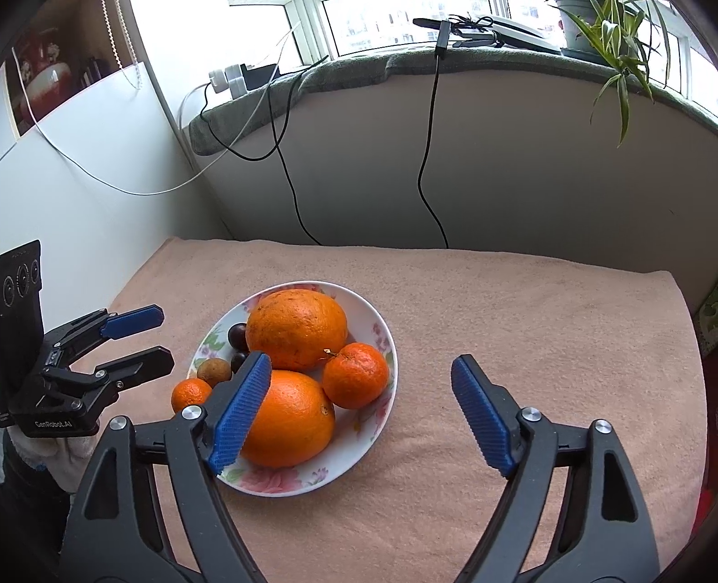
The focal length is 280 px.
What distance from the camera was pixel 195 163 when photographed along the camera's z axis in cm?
48.6

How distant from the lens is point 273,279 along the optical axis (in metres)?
0.308

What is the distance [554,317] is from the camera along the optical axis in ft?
0.629

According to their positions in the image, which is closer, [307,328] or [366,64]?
[307,328]

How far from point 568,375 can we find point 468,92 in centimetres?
31.1

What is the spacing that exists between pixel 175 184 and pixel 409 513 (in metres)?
0.655

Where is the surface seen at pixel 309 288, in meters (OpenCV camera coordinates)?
(-0.043, -0.003, 0.242)

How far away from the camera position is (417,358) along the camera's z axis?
0.674 ft

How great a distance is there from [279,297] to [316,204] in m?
0.314

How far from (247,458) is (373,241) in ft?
1.301

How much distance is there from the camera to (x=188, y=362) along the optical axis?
256 mm

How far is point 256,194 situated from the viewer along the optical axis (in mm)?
492

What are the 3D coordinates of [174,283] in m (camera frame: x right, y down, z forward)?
(-0.285, -0.010, 0.366)

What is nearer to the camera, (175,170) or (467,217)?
(467,217)

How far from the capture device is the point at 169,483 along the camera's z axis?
0.531 feet

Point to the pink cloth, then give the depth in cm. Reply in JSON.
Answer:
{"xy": [516, 323], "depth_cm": 20.0}

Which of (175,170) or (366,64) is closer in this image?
(366,64)

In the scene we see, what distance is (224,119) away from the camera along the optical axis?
1.238ft
